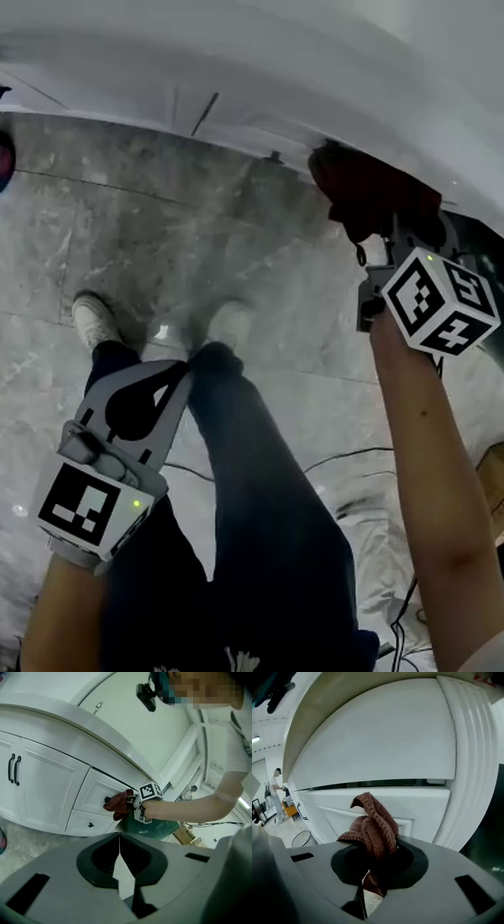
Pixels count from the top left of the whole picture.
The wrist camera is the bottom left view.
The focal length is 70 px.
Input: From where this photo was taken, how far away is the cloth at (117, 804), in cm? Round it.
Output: approx. 36 cm
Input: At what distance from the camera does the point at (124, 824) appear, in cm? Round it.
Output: approx. 97 cm
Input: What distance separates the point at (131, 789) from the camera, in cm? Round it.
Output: approx. 39 cm
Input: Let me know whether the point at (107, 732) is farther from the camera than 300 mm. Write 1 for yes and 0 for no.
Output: 0
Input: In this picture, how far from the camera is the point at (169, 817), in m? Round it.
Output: approx. 0.25 m
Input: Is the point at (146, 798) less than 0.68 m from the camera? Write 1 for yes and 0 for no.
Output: 1
